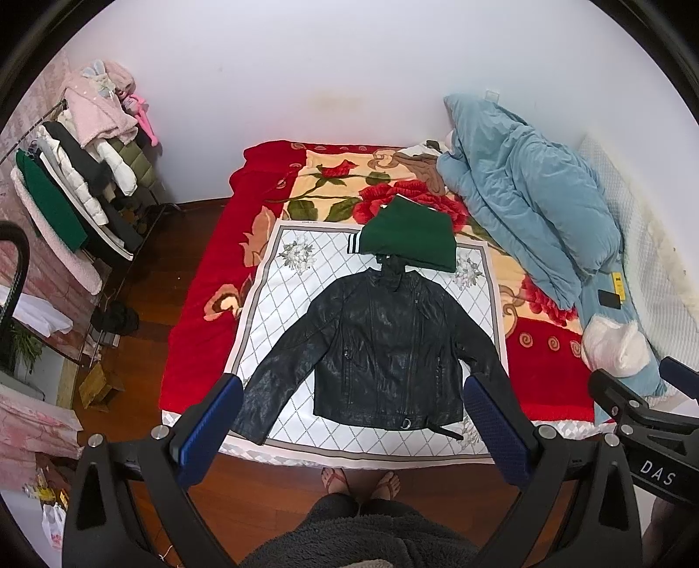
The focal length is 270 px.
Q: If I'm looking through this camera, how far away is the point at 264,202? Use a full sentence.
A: The point at 264,202 lies at roughly 1112 mm from the camera.
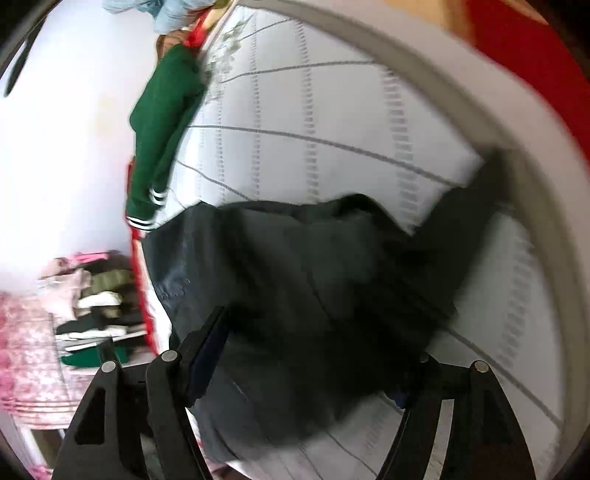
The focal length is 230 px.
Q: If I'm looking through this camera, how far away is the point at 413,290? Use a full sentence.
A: The point at 413,290 lies at roughly 86 mm from the camera.
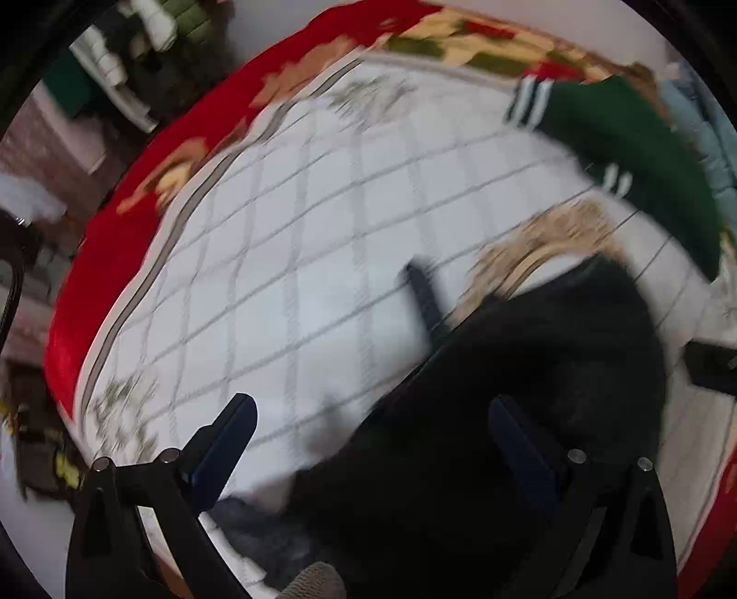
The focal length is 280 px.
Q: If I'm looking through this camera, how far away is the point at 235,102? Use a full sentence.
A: The point at 235,102 lies at roughly 354 mm from the camera.
